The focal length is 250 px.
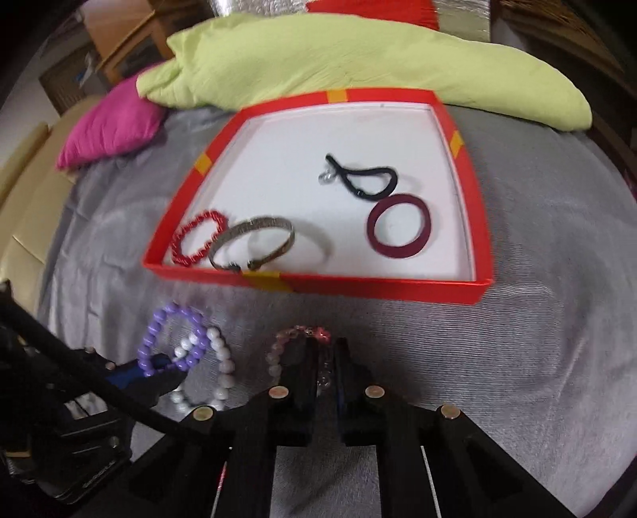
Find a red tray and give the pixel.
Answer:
(382,287)

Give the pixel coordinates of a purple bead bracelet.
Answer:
[172,342]

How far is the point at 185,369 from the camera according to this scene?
0.145 meters

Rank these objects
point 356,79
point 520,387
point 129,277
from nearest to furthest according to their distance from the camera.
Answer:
1. point 520,387
2. point 129,277
3. point 356,79

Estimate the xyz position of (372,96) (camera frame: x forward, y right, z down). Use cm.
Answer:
(24.0, 6.3, -23.3)

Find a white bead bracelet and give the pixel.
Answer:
[221, 370]

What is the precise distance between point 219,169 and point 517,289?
0.319m

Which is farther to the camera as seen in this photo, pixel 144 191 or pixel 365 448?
pixel 144 191

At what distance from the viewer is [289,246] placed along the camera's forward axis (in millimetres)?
169

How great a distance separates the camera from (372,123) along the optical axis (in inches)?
9.06

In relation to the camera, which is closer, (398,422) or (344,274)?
(398,422)

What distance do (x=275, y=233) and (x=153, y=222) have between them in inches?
7.78

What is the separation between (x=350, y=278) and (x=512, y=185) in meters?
0.189

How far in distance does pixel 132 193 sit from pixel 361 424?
0.488 meters

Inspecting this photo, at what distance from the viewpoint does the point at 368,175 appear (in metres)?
0.185

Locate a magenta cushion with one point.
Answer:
(111,119)

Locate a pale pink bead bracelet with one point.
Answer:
(288, 342)

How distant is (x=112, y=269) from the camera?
0.767 feet

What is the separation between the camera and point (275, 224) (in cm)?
18.5

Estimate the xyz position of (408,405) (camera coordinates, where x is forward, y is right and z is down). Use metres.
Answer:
(0.071, 0.029, 0.042)

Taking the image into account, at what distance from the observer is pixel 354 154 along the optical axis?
0.207 metres

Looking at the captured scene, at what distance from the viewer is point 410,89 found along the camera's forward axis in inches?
8.63
